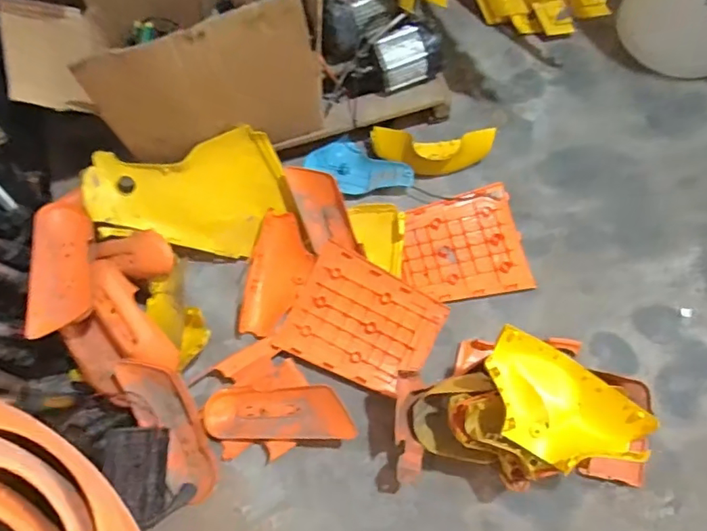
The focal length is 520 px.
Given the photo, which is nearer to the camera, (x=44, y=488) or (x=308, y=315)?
(x=44, y=488)

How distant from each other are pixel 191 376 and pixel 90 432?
0.735ft

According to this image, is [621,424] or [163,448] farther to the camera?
[163,448]

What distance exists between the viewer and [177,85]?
0.996 metres

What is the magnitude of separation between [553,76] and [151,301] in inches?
44.44

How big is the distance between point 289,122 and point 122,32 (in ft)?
1.342

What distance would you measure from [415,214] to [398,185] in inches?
3.44

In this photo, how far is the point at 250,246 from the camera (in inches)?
48.61

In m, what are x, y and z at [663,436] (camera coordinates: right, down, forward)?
(0.645, 0.356, 1.081)

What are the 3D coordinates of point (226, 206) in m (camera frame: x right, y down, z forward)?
(-0.297, -0.139, 1.205)

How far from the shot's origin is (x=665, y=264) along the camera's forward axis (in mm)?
1206

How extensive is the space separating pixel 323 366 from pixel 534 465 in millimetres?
468

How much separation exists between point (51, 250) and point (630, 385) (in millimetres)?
1153

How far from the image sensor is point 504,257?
1.221 meters

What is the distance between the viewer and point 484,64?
138.4cm

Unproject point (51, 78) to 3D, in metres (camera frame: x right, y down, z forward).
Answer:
(-0.564, -0.347, 0.953)

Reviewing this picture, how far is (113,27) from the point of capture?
111.4 cm

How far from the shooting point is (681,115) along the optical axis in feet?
4.485

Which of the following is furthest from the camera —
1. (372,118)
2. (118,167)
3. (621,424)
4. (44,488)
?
(372,118)

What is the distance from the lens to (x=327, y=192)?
1205mm

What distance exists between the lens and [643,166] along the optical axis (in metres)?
1.224

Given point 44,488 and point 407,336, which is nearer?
point 44,488

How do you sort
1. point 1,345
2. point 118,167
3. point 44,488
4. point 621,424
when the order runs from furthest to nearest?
point 118,167
point 1,345
point 621,424
point 44,488
